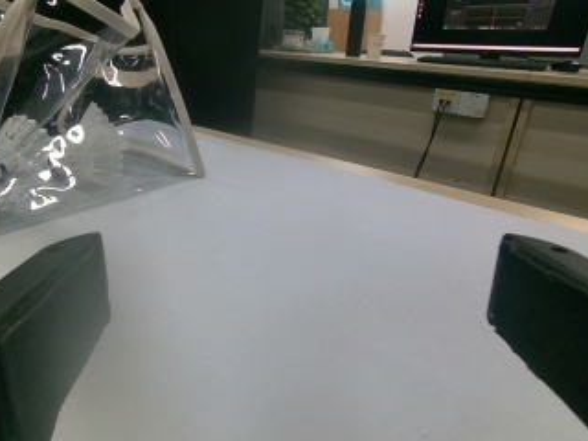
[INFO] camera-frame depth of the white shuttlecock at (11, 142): 0.311 meters
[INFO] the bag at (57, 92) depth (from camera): 0.322 meters
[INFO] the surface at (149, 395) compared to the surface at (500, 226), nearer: the surface at (149, 395)
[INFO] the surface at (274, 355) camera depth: 0.208 meters
